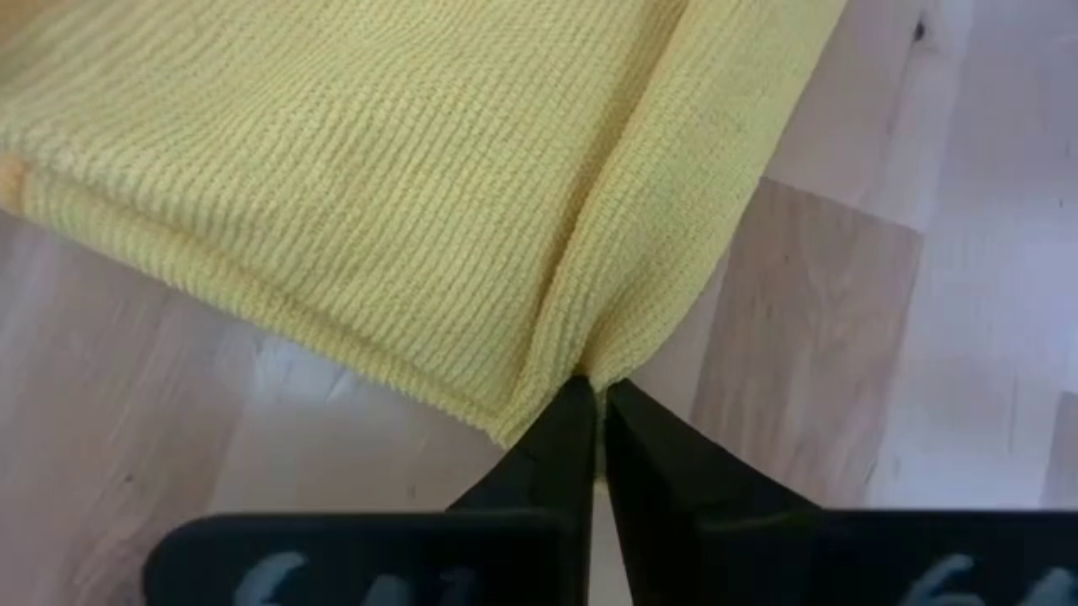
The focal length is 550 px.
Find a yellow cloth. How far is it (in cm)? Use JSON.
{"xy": [435, 179], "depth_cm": 10.5}
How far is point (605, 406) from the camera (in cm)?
9.6
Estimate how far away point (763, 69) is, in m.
0.109
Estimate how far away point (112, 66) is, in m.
0.103
